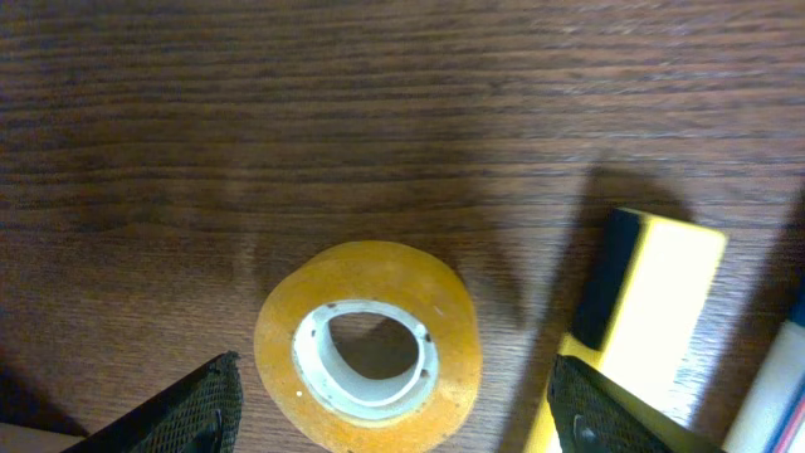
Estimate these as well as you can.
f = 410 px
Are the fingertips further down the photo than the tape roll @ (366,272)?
Yes
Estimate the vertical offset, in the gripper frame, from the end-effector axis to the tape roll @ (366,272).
0.8 inches up
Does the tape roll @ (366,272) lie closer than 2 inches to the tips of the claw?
Yes
